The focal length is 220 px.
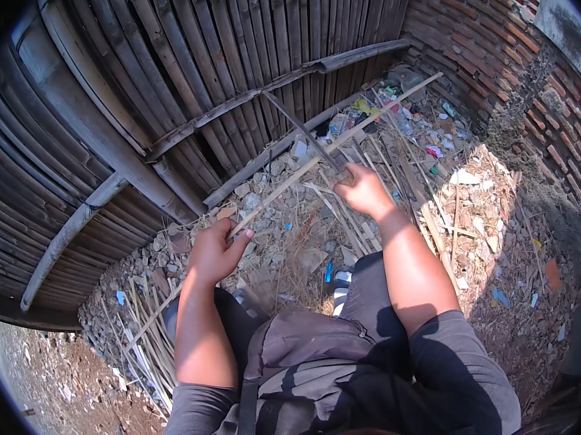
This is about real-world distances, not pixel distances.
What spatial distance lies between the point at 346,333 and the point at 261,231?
54.2cm

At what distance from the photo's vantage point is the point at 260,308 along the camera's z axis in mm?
720

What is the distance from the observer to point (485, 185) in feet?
2.62

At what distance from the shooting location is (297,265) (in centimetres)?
77.5

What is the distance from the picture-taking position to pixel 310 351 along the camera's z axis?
32.3cm

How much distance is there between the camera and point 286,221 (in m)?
0.85

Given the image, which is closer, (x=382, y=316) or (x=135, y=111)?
(x=382, y=316)

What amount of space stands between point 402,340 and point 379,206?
26.4 centimetres

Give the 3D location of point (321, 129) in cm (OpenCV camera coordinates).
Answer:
(14.3, -41.2, 98.4)

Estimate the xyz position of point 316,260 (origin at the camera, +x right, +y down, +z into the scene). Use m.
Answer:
(0.095, 0.158, 0.798)

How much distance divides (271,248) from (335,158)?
463 mm

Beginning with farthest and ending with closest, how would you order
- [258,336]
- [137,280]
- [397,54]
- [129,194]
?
[397,54]
[137,280]
[129,194]
[258,336]

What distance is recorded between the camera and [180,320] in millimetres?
309

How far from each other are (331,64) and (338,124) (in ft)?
1.10

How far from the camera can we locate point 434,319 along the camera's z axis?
26.9 cm

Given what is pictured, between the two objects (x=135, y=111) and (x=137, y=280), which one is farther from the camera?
(x=137, y=280)

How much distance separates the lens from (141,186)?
539mm

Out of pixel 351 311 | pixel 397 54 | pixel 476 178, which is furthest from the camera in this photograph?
pixel 397 54

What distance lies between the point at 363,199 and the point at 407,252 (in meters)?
0.12

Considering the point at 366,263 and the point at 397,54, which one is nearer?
the point at 366,263

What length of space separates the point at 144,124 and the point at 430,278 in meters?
0.74

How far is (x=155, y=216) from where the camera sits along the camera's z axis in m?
0.72

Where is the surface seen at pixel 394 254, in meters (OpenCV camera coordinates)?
(0.176, 0.065, 0.348)
